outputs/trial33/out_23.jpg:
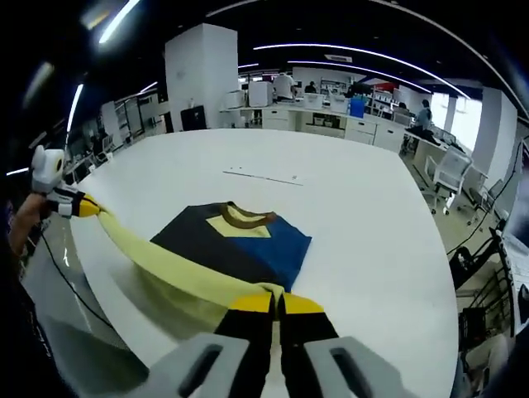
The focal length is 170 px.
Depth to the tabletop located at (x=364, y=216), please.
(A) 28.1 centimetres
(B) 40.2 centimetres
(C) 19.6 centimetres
B
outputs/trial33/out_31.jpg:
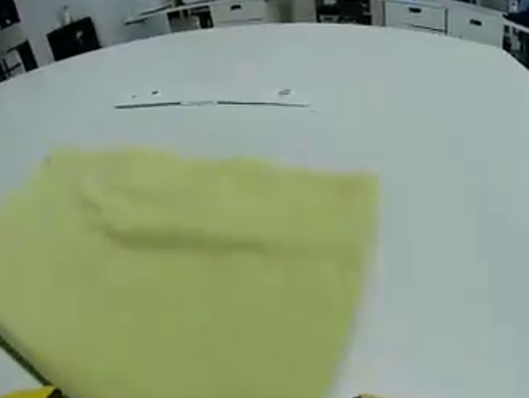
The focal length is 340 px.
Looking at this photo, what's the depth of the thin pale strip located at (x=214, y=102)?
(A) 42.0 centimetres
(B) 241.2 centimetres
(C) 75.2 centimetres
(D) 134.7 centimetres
A
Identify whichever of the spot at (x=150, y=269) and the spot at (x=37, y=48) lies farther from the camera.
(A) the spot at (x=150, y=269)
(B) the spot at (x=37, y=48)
B
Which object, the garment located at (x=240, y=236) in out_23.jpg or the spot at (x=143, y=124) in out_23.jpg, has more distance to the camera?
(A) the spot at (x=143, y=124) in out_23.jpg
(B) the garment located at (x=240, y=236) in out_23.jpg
A
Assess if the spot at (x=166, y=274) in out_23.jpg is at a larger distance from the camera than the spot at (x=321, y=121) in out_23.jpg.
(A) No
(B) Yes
A
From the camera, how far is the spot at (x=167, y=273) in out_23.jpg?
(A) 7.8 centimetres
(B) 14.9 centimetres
B
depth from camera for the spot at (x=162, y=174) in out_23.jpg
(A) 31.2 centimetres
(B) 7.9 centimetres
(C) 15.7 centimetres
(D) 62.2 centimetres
D
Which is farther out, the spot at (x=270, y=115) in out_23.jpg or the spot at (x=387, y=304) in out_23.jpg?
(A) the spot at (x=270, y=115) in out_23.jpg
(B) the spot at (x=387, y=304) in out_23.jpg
A
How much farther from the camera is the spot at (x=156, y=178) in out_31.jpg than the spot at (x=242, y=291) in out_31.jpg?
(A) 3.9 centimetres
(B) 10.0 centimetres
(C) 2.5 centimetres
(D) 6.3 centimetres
B
